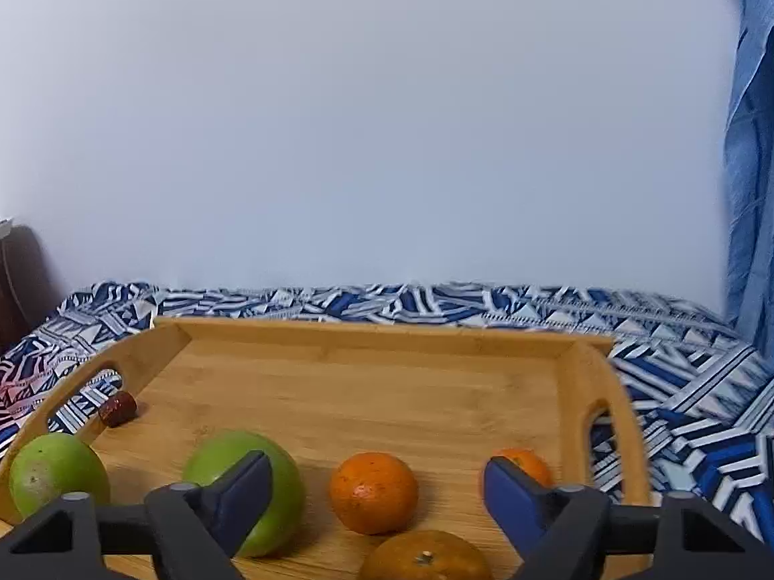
<question>Looking at the picture, is the orange at (372, 489) down or up from the wooden tray at (439, 398)? Just say which.
a: down
b: up</question>
<answer>a</answer>
<question>quick depth q: does the orange at (372, 489) need to go farther from the cam or closer to the cam to get to the wooden tray at (439, 398)?
a: farther
b: closer</question>
<answer>a</answer>
<question>In the robot's view, is the orange at (372, 489) wider than 18 millimeters?
a: No
b: Yes</question>
<answer>b</answer>
